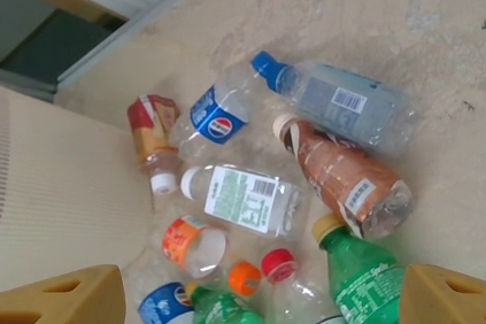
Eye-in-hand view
Question: Suppose the frame gets spun around a half turn. Would the blue cap @ (265, 64) then be to the left or right of the brown bottle @ (352, 183)?
Answer: Right

Question: If the brown bottle @ (352, 183) is going to bump into the white-labelled bottle @ (260, 202) by moving sideways, it has to move which way in the picture, right or left?
Answer: Left

Question: If you cropped rows off the bottom of the photo one at a time, which of the blue cap @ (265, 64) or the white-labelled bottle @ (260, 202) would disappear first?
Answer: The white-labelled bottle

Question: If a gradient fades the image to black at its bottom edge, which of the white-labelled bottle @ (260, 202) or the blue cap @ (265, 64) would be dimmed more?
Answer: The white-labelled bottle

